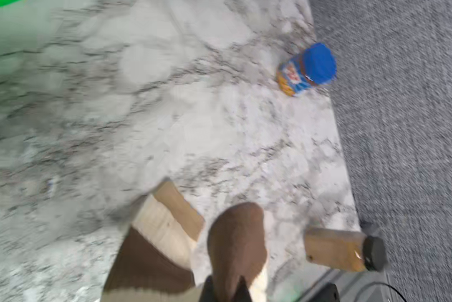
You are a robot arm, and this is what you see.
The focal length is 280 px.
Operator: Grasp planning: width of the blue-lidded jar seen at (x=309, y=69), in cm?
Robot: 5 cm.
